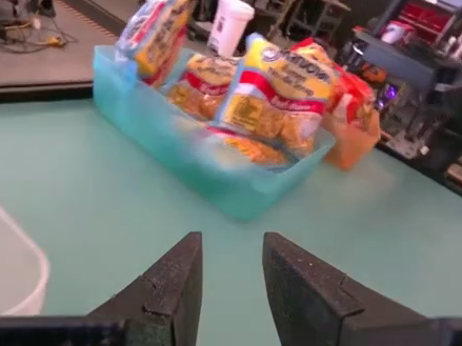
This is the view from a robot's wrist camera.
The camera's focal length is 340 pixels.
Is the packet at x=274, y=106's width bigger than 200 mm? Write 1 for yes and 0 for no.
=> 0
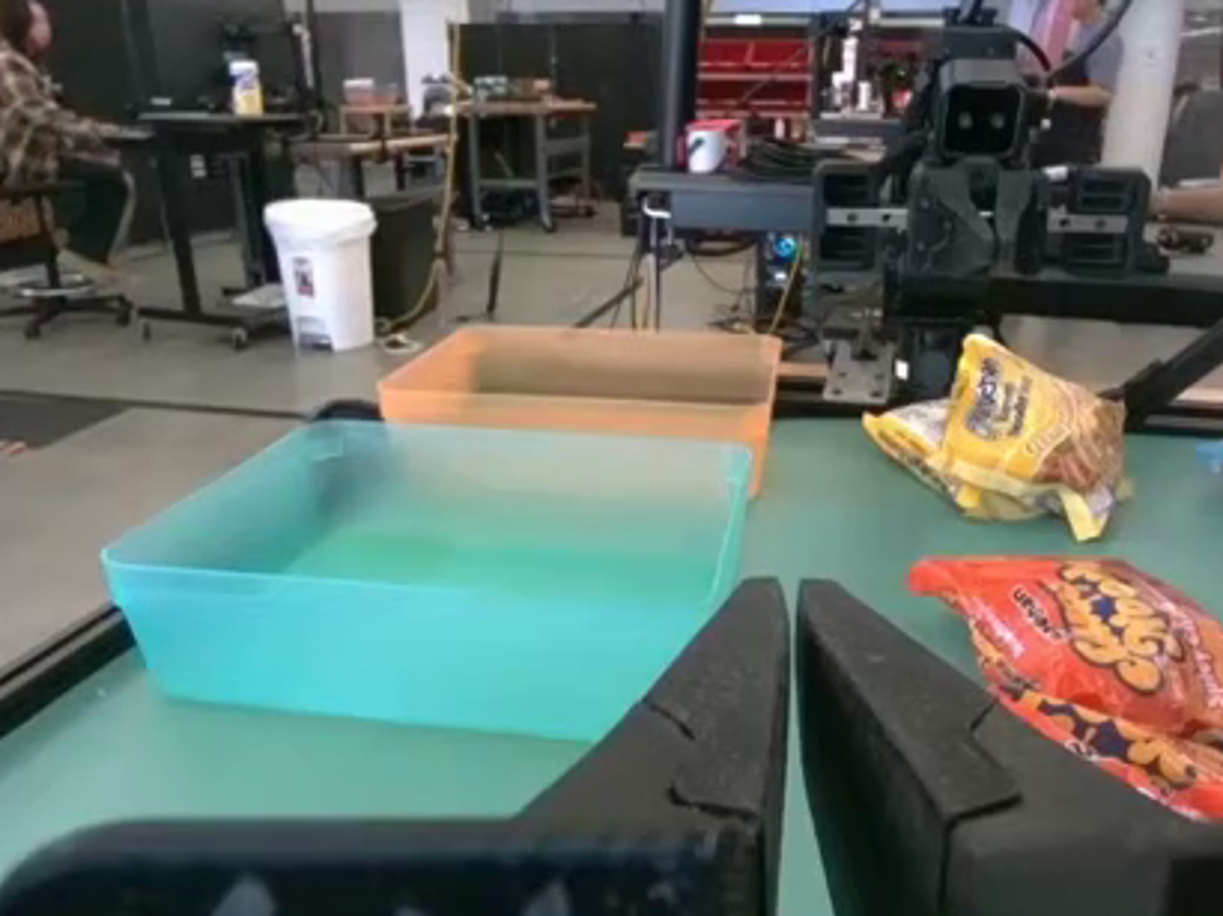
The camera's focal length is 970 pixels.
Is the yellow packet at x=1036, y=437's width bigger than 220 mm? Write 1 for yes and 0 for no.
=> 0
